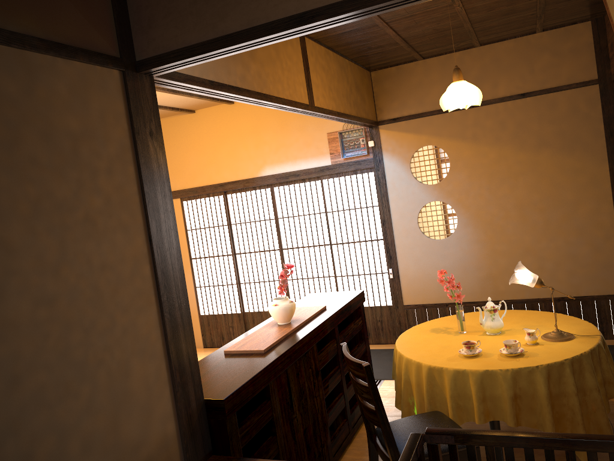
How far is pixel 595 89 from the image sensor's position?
5.00 metres

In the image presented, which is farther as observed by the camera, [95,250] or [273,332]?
[273,332]

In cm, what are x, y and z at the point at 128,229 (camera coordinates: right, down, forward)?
(-71, 6, 212)

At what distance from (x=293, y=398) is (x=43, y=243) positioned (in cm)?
179

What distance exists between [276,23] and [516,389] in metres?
2.34

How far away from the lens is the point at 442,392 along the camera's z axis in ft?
10.4

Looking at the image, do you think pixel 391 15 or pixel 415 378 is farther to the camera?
pixel 391 15

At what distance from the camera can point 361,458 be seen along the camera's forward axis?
360 cm

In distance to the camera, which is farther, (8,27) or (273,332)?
(273,332)

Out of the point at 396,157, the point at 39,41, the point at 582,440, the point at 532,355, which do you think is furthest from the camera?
the point at 396,157

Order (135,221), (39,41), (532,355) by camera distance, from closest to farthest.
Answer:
(39,41) < (135,221) < (532,355)

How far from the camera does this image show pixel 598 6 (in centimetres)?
457

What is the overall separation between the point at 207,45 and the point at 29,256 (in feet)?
3.39

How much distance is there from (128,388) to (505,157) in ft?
14.6

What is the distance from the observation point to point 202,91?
2.81 metres

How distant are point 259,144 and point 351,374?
4.01m

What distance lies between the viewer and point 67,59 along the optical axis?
194cm

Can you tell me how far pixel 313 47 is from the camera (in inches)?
168

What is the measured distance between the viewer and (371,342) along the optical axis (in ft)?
20.1

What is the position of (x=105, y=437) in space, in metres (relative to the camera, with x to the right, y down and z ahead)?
(-0.72, 0.79, 1.90)

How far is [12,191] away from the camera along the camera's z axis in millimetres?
1673

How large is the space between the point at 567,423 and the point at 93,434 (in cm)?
252

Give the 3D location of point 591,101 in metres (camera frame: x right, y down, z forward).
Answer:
(2.69, -1.07, 5.02)
